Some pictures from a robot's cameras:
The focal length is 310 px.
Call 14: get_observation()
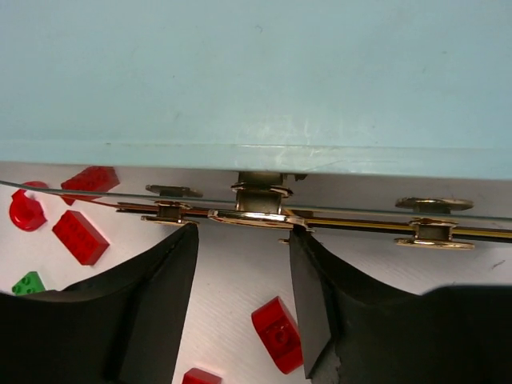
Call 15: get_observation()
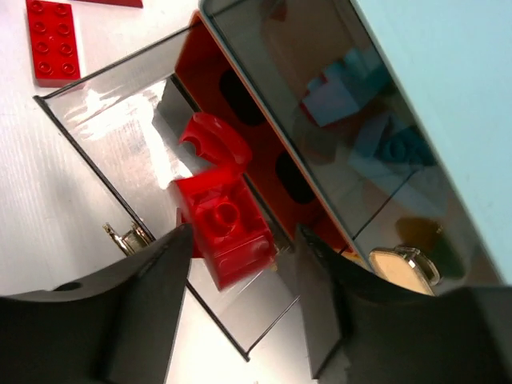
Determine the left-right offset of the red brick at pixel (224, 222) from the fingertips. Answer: left 1.0 centimeters
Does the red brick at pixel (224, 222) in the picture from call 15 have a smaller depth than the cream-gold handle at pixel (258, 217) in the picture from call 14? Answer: no
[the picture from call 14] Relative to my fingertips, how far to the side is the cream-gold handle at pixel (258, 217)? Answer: right 0.7 centimeters
